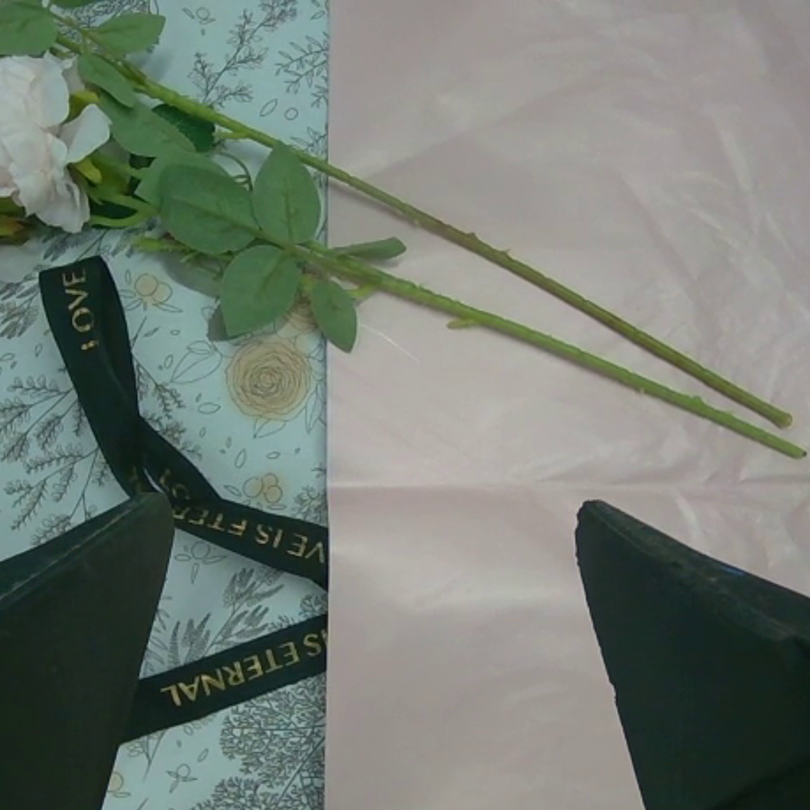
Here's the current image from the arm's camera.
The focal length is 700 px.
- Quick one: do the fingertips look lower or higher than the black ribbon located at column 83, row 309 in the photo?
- The fingertips are lower in the photo.
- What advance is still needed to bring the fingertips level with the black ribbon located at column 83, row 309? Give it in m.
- Around 0.141 metres to go.
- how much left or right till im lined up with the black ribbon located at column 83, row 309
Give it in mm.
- 123 millimetres left, approximately.
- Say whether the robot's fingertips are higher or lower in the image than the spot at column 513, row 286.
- In the image, the robot's fingertips appear lower than the spot at column 513, row 286.
